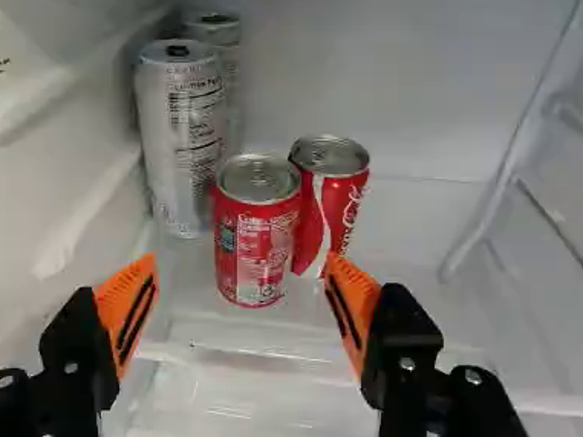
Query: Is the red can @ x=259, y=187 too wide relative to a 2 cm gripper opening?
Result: yes
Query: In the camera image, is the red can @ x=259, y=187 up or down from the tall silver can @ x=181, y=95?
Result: down
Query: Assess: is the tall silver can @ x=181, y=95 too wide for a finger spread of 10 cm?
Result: no
